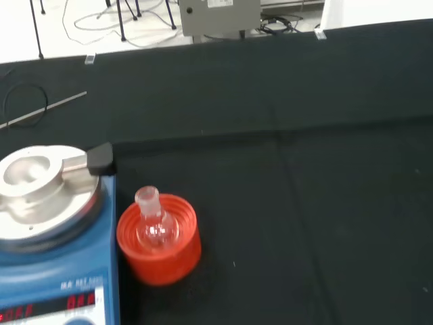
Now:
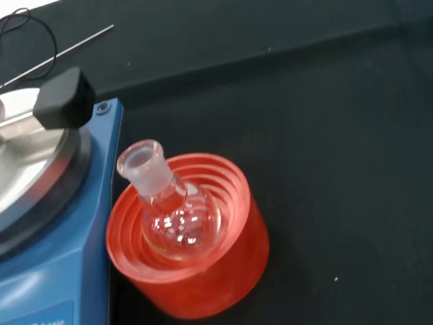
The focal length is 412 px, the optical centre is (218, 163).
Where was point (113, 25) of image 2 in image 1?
[86, 92]
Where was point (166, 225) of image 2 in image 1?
[150, 231]
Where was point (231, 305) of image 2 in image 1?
[180, 276]
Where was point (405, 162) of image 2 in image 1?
[271, 209]
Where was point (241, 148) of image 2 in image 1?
[185, 193]
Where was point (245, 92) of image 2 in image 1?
[187, 158]
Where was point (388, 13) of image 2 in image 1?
[272, 122]
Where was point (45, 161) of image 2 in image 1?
[89, 193]
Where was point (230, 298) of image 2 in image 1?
[181, 272]
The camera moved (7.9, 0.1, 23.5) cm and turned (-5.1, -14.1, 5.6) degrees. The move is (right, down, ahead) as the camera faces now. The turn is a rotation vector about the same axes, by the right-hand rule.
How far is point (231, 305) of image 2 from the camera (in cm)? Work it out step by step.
Match in image 1: (180, 276)
Lens distortion: small
With the camera's turn undone = (180, 276) rotated by (5.1, 14.1, -5.6) degrees = (291, 236)
Shift in y = 236 - 305 = -69 px
Pixels from centre = 236 - 163 = 73 px
Depth = (focal length * move down - pixels from centre * move ahead) / shift = (412 * 0.1 - 73 * 23.5) / (-69) = (41.2 - 1715.5) / (-69) = -1674.3 / (-69) = 24.3 cm
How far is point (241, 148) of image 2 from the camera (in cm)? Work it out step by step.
Match in image 1: (185, 193)
Lens distortion: small
With the camera's turn undone = (185, 193) rotated by (5.1, 14.1, -5.6) degrees = (288, 154)
Shift in x = 288 - 241 = 47 px
Pixels from centre = 288 - 218 = 70 px
Depth = (focal length * move right - pixels from centre * move ahead) / shift = (412 * 7.9 - 70 * 23.5) / 47 = (3254.8 - 1645) / 47 = 1609.8 / 47 = 34.3 cm
